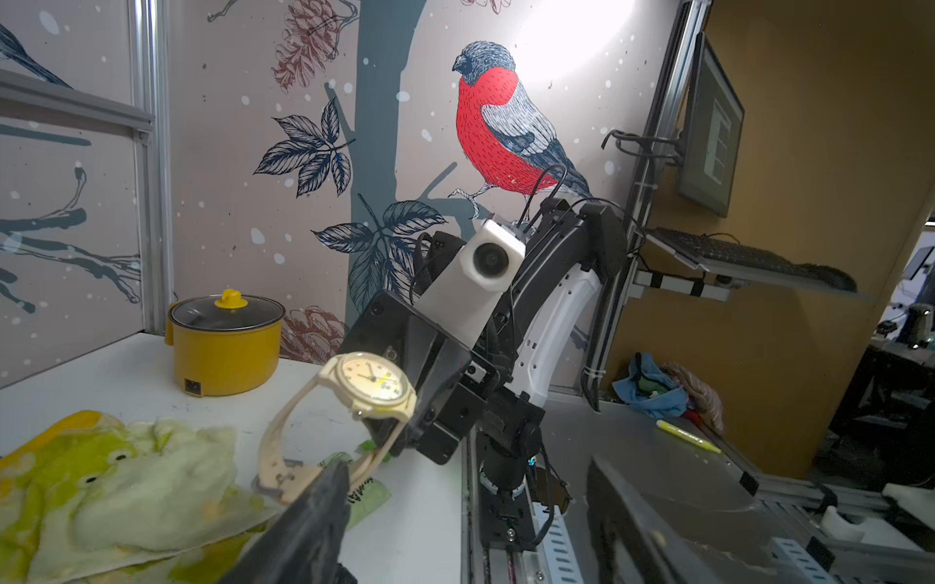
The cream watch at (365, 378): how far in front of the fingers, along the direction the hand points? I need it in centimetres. about 3.9 centimetres
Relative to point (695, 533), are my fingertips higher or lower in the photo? higher
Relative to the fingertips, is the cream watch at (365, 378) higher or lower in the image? higher
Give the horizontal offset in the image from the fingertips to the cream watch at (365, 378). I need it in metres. 0.040 metres to the left
